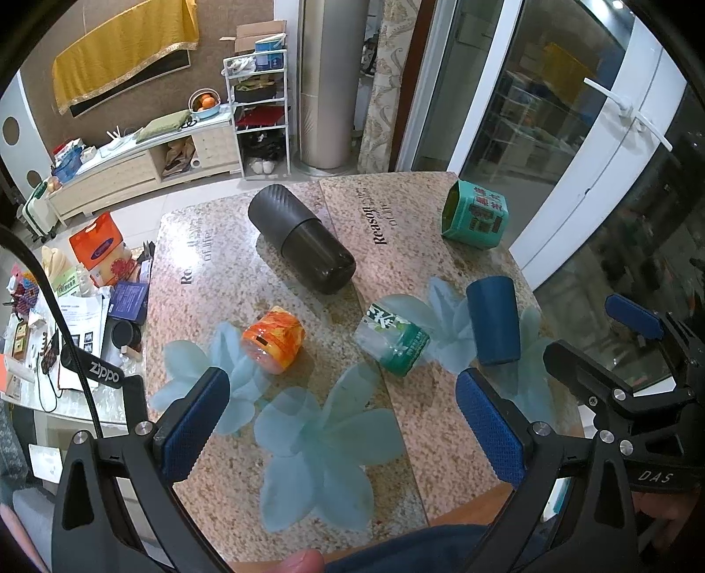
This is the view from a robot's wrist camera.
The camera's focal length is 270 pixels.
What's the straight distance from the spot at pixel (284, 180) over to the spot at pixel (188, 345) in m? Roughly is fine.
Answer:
1.5 meters
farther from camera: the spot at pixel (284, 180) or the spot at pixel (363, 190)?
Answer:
the spot at pixel (284, 180)
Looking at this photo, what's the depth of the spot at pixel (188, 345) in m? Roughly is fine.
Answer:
0.3 meters
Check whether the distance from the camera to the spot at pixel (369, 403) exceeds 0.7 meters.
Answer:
no
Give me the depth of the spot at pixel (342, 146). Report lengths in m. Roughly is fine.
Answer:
1.6 meters
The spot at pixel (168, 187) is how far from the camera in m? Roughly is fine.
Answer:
1.5 meters
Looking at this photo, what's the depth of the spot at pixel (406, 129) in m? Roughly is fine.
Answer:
1.4 meters
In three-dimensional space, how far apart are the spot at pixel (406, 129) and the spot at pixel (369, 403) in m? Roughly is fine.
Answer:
1.6 meters
